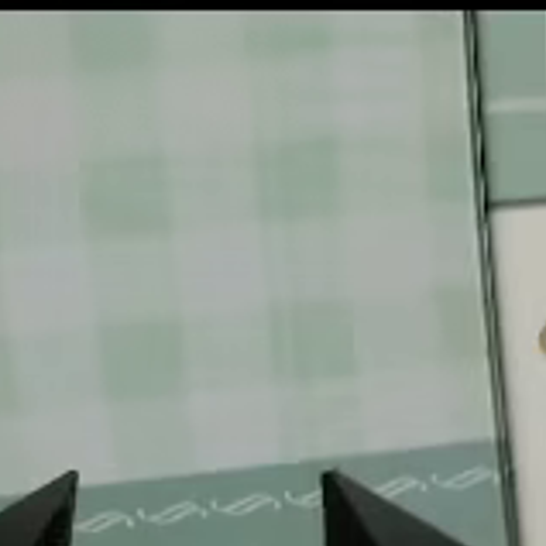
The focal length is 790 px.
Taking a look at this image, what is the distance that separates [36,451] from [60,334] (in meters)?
0.058

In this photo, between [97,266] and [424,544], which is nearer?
[424,544]

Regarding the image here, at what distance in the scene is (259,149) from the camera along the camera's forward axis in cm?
39.8

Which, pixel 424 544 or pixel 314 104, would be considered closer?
pixel 424 544

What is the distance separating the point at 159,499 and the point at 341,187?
0.590 feet

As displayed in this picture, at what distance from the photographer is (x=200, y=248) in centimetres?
38.9

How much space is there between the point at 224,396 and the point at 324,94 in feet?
0.520

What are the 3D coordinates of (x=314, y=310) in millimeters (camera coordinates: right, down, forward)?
(20, 19, 397)

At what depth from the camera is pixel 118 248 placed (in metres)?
0.381

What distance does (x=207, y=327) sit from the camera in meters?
0.386

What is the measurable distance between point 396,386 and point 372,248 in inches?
2.77

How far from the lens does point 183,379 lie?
15.05 inches

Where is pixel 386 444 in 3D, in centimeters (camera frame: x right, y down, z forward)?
(5.7, 8.7, 40.1)

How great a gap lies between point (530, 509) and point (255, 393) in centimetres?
15.9

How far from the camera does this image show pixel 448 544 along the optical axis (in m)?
0.150

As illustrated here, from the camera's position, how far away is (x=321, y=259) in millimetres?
400

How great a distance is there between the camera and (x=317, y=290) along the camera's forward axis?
0.398 m

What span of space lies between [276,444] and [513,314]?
140 mm

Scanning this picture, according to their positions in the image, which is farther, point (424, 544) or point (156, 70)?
point (156, 70)

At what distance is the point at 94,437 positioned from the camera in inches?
14.69

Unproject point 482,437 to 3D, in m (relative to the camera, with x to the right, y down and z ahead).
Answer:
(0.107, 0.085, 0.412)
